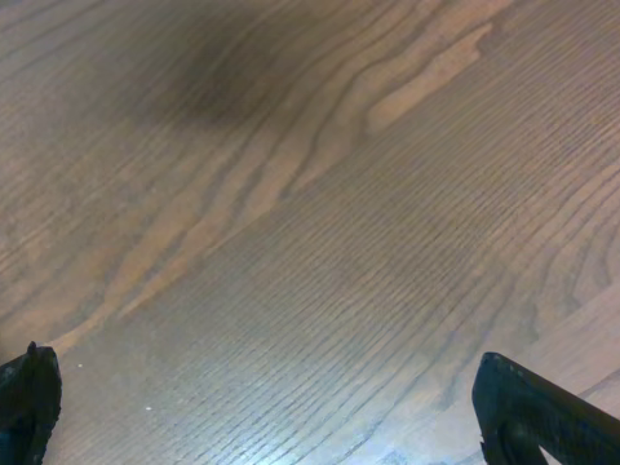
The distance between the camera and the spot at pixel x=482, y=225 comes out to 30.4 cm.
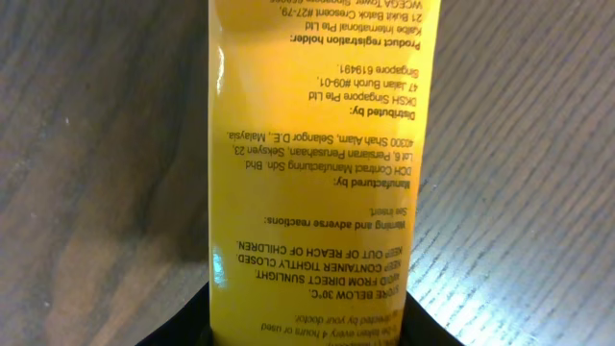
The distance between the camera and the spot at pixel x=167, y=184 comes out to 11.2 cm.
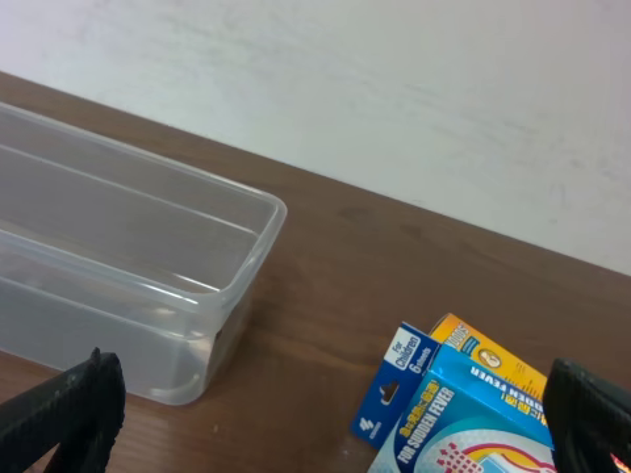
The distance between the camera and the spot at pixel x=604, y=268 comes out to 60.9 cm.
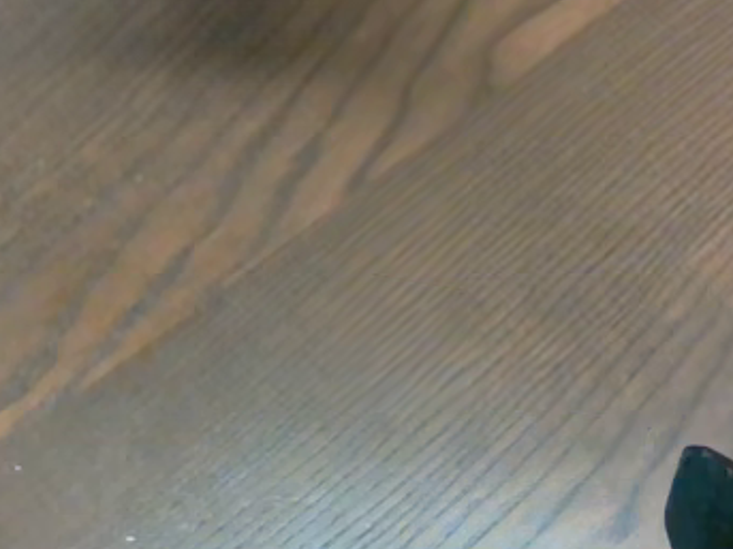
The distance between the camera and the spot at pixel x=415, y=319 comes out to 29.3 cm.
